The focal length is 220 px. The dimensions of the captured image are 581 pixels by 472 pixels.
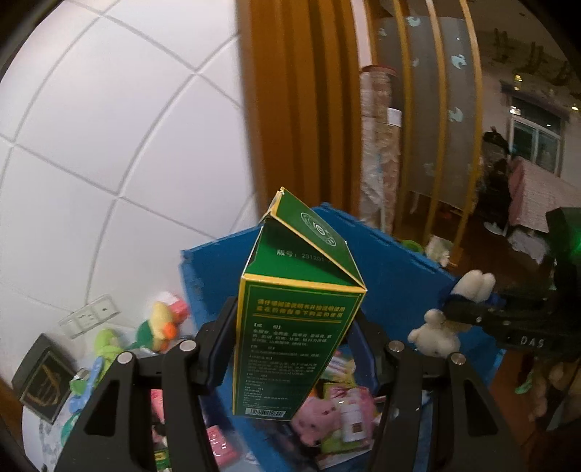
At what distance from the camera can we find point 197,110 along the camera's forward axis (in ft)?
1.751

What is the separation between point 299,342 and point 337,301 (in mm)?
28

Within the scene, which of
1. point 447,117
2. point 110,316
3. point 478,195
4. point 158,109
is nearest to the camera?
point 158,109

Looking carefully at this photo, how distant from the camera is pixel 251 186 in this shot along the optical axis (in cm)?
77.5

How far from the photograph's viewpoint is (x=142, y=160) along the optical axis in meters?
0.488

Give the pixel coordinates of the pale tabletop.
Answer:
(44, 436)

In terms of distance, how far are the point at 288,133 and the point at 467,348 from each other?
2.420ft

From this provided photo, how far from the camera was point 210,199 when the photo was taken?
2.258 ft

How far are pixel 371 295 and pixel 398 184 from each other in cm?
87.3

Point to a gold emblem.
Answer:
(54,386)

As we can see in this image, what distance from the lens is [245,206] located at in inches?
31.09

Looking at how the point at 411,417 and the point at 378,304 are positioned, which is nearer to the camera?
the point at 411,417

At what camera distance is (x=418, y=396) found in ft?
0.157

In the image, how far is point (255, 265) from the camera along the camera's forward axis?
0.083m

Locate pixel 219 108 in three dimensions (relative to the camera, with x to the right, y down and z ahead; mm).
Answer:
(-219, -427, 574)

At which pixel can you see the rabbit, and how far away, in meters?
(435, 339), 0.165 meters

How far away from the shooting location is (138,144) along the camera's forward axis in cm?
46.1

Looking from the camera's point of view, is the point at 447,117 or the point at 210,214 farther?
the point at 447,117

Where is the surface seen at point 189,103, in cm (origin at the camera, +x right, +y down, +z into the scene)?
(-29.5, -41.5, 50.6)

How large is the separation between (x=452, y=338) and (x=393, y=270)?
29.7cm

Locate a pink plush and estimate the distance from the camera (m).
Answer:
(312,421), 0.296 m
